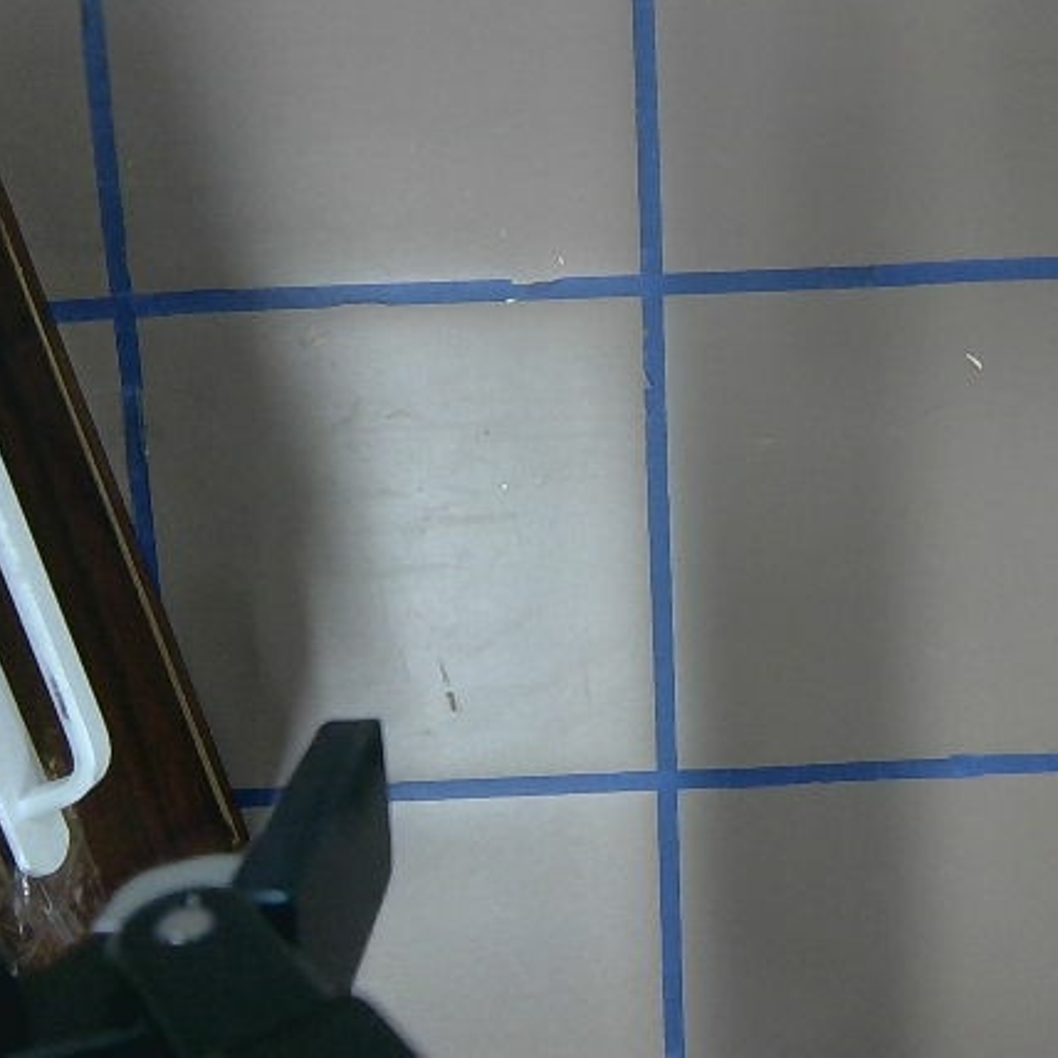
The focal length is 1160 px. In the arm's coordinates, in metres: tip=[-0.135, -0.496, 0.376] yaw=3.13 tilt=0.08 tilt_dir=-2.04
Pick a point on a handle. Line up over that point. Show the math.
Handle: at (25, 799)
Going straight down, the gripper lands at: (663, 437)
Offset right in the image ≈ -0.210 m
Offset up in the image ≈ -0.095 m
Image right, in the arm's axes = (cos(yaw), sin(yaw)) = (cos(3.13), sin(3.13)) = (-1.000, 0.012)
Image up, in the arm's axes = (-sin(yaw), cos(yaw)) = (-0.012, -1.000)
Move = offset right * image right + offset up * image up = -0.210 * (-1.000, 0.012) + (-0.095) * (-0.012, -1.000) = (0.211, 0.092) m
Goal = tip + move = (-0.135, -0.496) + (0.211, 0.092) = (0.076, -0.404) m
Distance to move = sqrt(0.211^2 + 0.092^2) = 0.230 m
Lined up before moving (within 0.02 m)? 0.230 >= 0.02, so no
